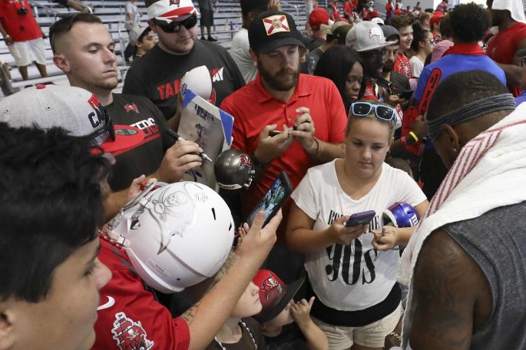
the white football helmet at (x=174, y=234) width, estimated: 0.7 feet
